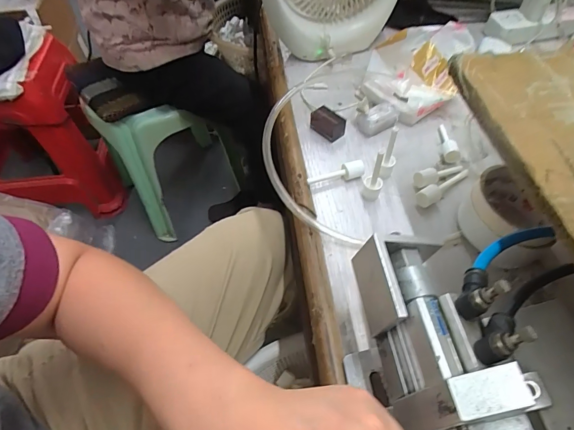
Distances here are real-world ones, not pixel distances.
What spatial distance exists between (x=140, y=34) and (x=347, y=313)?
740mm

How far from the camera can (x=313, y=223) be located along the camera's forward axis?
1.159 feet

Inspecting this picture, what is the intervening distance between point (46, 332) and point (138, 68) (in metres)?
0.70

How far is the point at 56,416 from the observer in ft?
1.15

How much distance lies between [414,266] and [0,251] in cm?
25.5

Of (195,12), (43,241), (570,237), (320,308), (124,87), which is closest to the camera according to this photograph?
(570,237)

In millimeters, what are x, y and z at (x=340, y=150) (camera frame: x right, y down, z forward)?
(64, -76, 426)

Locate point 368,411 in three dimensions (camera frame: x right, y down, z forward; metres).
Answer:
(0.038, 0.092, 0.166)

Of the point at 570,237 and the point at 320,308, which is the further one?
the point at 320,308

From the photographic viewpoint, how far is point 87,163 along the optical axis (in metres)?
1.16

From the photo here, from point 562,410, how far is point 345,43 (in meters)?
0.51

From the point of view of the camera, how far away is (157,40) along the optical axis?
79.4 cm

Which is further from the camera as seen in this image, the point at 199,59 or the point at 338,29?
the point at 199,59

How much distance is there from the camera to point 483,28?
585mm

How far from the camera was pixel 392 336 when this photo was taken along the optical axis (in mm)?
228

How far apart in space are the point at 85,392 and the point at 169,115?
69.8 cm

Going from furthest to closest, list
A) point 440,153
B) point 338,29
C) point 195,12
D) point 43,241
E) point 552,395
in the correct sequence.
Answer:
point 195,12 → point 338,29 → point 440,153 → point 43,241 → point 552,395

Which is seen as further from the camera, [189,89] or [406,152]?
[189,89]

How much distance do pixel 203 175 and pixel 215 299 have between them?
1.03 metres

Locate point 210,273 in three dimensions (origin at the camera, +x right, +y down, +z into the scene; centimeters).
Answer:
(-8.2, 6.4, 40.7)

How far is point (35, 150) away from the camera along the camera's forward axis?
123.4cm

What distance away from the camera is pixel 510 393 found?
168 mm

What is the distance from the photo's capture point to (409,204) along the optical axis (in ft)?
1.26
